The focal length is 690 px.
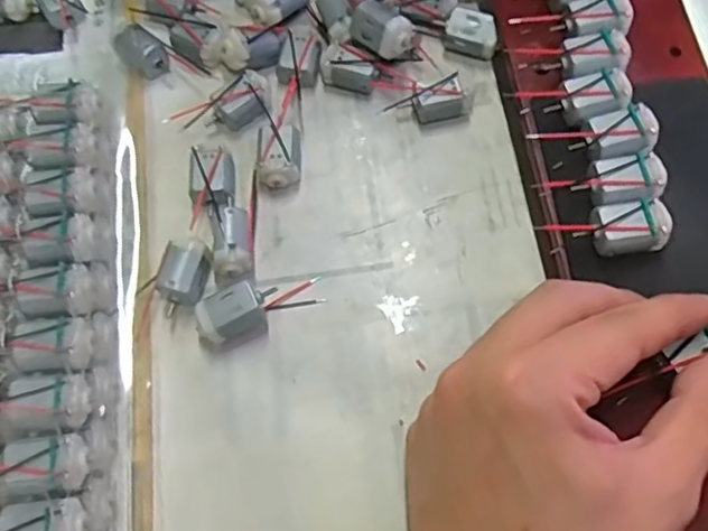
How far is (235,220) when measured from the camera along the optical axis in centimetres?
29.7

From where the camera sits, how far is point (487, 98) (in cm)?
33.2

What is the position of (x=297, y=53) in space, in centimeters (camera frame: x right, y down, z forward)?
(-2.7, -10.2, 32.9)

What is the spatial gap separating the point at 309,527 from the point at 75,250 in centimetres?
14.2

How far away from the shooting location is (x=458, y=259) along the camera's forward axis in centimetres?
30.0

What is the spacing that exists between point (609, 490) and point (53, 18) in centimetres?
33.4

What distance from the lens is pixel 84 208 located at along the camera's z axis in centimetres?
28.6

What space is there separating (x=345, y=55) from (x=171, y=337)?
0.154 m

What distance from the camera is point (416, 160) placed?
0.320 m

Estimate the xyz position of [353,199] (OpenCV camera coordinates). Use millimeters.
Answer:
(0, -30, 314)

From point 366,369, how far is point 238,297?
0.061m

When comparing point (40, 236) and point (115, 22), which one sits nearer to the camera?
point (40, 236)

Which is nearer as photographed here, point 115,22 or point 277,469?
point 277,469

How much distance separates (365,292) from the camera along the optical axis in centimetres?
29.8

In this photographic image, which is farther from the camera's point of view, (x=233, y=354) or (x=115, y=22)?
(x=115, y=22)

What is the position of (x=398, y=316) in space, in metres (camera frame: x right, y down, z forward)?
(0.019, 0.022, 0.293)

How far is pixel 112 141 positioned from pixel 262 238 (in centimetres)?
8.7

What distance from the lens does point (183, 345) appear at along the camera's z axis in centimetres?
29.2

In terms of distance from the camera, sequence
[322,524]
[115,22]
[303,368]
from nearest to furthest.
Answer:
[322,524], [303,368], [115,22]

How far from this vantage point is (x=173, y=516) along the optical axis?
0.266 metres

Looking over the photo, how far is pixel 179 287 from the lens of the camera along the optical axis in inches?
11.18

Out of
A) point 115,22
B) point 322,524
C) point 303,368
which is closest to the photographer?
point 322,524
